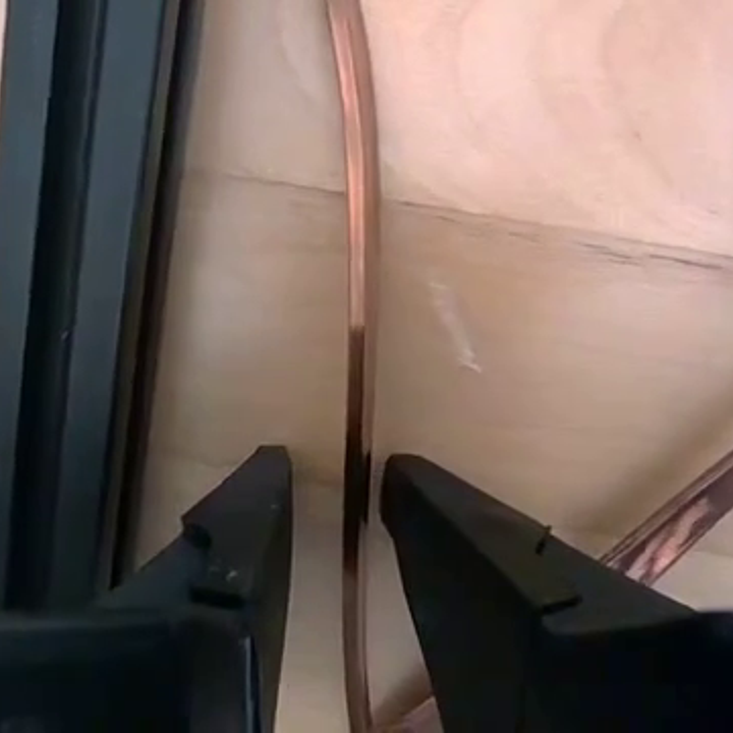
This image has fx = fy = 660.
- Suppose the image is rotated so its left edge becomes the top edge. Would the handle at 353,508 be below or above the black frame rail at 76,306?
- below
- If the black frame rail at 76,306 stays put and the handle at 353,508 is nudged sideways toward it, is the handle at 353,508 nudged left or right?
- left
